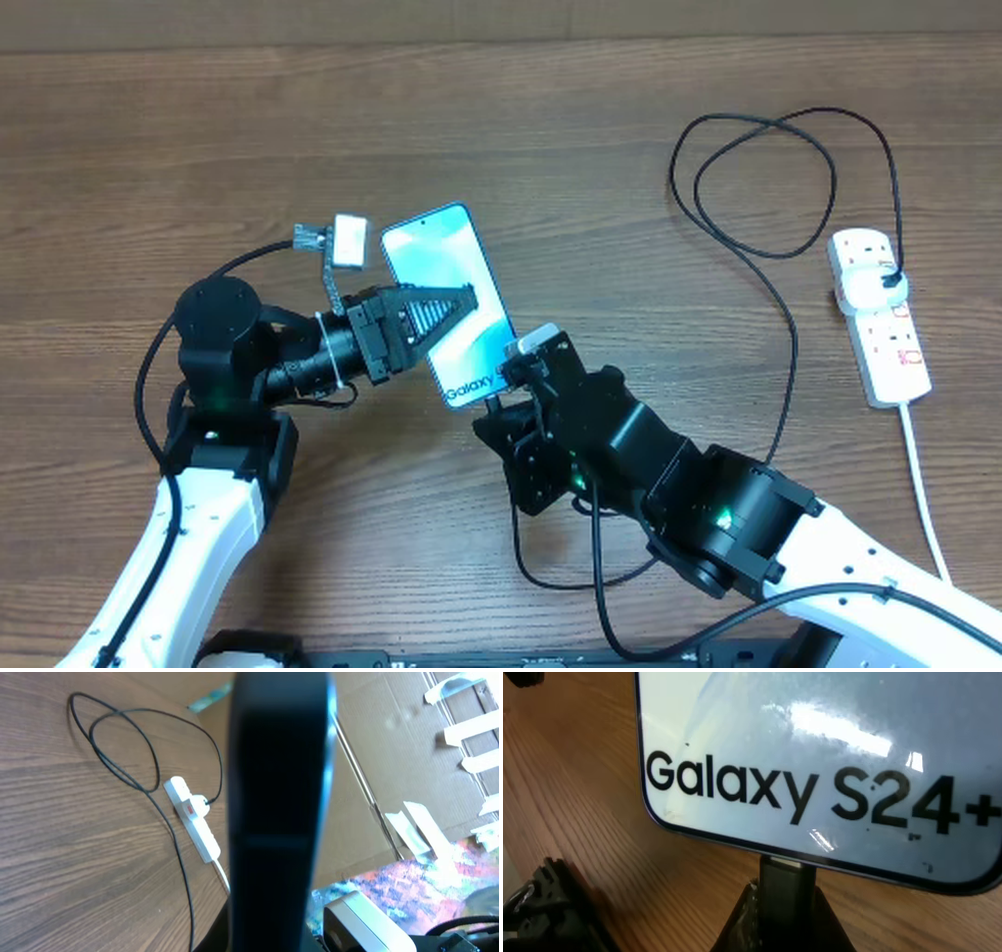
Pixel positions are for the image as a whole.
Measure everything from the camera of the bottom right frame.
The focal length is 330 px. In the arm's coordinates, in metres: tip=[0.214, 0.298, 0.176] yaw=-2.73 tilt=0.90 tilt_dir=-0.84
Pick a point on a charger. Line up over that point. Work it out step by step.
Charger: pixel (780, 874)
Where the gripper would land: (883, 916)
Error right in the picture ≈ 0.008 m (as if seen from straight overhead; perspective puts the point's pixel left of the landing spot)
Error up in the picture ≈ 0.003 m
Picture right, in the arm's axes = (cos(yaw), sin(yaw)) = (cos(-2.73), sin(-2.73)) = (-0.916, -0.400)
Picture up, in the arm's axes = (-sin(yaw), cos(yaw)) = (0.400, -0.916)
Move = error right · picture right + error up · picture up = 0.008 · (-0.916, -0.400) + 0.003 · (0.400, -0.916) = (-0.006, -0.006) m
New position = tip + move = (0.214, 0.298) + (-0.006, -0.006) = (0.208, 0.292) m
Distance to move = √((-0.006)² + (-0.006)²) = 0.008 m
Lined up before moving (within 0.02 m)? 0.008 < 0.02, so yes
